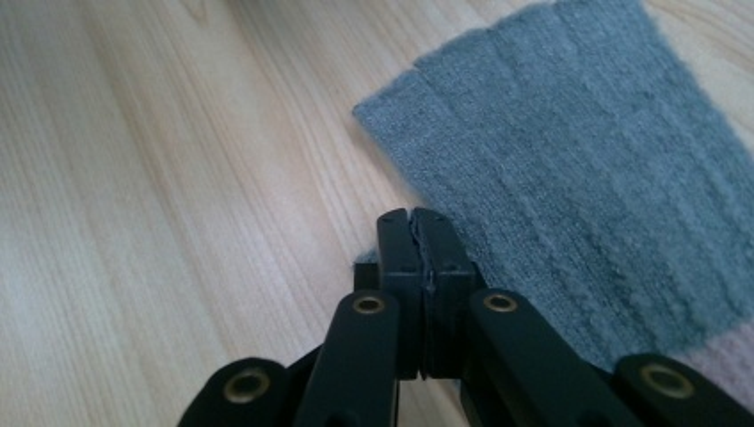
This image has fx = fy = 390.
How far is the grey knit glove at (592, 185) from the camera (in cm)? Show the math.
True size ≈ 11.4 cm
Opposite edges: (476, 31), (713, 347)
Apparent size = √((713 − 476)² + (347 − 31)²) = 395 px
Distance from the camera = focal length × true size / apparent size = 390 × 11.4 / 395 = 11.3 cm
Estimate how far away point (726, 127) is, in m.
0.11
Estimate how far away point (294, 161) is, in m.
0.13
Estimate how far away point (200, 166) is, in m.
0.13
